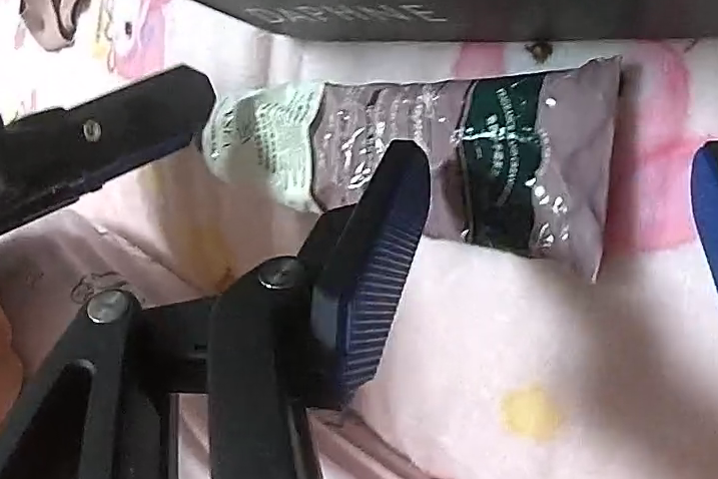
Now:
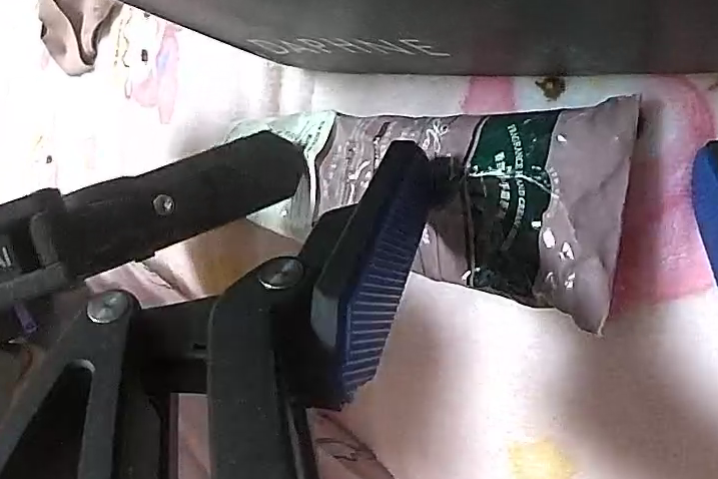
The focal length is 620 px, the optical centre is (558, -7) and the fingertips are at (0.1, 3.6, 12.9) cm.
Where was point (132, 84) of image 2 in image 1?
[116, 57]
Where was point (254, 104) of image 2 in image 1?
[239, 73]
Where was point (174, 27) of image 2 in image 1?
out of view
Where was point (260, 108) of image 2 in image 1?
[247, 78]
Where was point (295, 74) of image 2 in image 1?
[286, 45]
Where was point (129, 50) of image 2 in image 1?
[112, 24]
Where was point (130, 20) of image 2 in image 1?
out of view
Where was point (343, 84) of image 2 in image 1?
[334, 52]
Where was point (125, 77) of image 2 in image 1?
[109, 50]
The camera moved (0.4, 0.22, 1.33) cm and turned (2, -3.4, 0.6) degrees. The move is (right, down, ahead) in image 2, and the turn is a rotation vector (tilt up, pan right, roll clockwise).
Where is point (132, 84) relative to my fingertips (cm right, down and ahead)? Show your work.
In image 1: (116, 57)
Lens distortion: too large to triangulate
Estimated depth ≈ 20.8 cm
Right of the camera ≈ -17.4 cm
Down from the camera ≈ 3.7 cm
From the fingertips = (right, down, depth) - fingertips = (-17.4, 3.7, 20.8) - (0.1, 3.6, 12.9) = (-17.5, 0.1, 7.9) cm
Between the fingers? no
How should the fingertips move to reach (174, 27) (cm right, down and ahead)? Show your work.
In image 1: out of view, so can't triangulate
Estimated depth ≈ 19.9 cm
Right of the camera ≈ -14.3 cm
Down from the camera ≈ 1.3 cm
From the fingertips = (right, down, depth) - fingertips = (-14.3, 1.3, 19.9) - (0.1, 3.6, 12.9) = (-14.4, -2.3, 7.0) cm
Between the fingers? no
